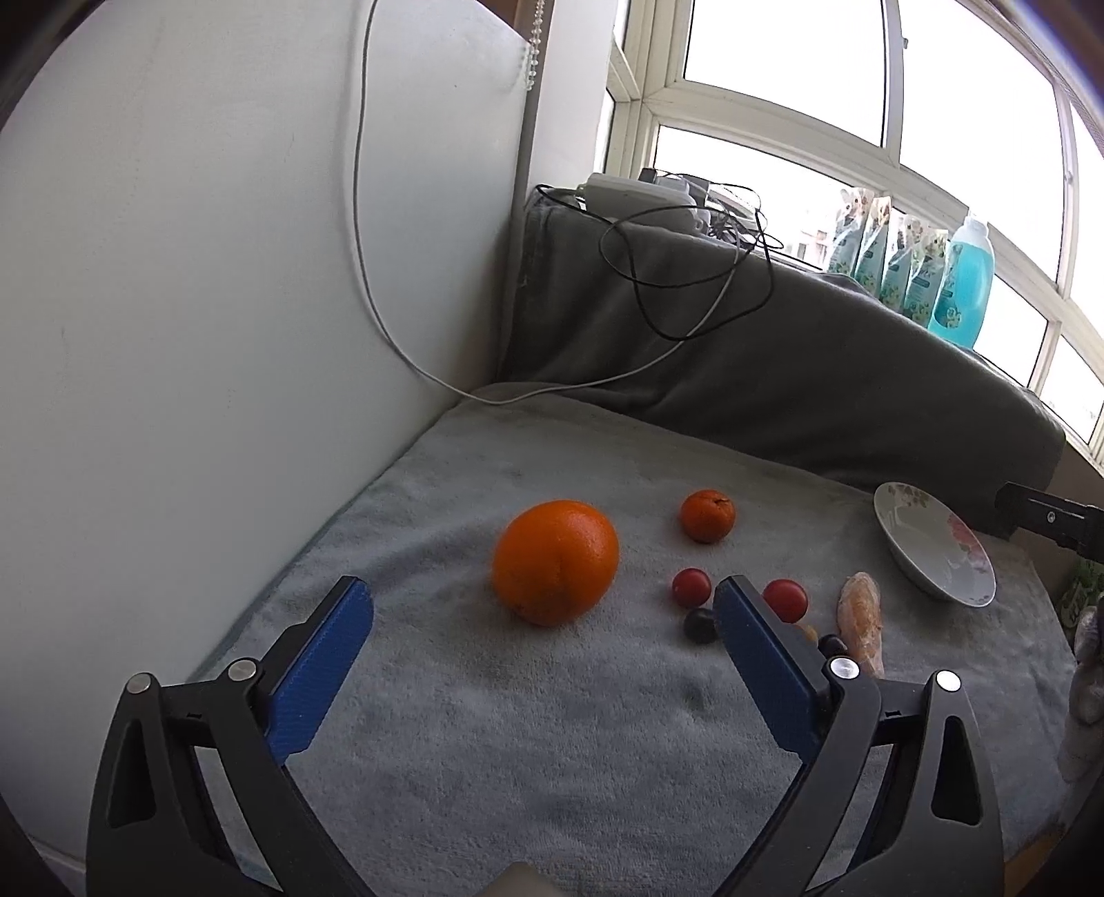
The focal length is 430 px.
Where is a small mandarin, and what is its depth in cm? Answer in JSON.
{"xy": [706, 515], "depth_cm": 28.5}
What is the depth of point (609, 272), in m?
0.390
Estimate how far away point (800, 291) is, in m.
0.342
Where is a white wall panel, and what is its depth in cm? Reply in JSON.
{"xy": [208, 311], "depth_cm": 13.4}
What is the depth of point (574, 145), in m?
0.466
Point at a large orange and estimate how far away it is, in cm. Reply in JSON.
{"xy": [556, 561], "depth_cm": 20.2}
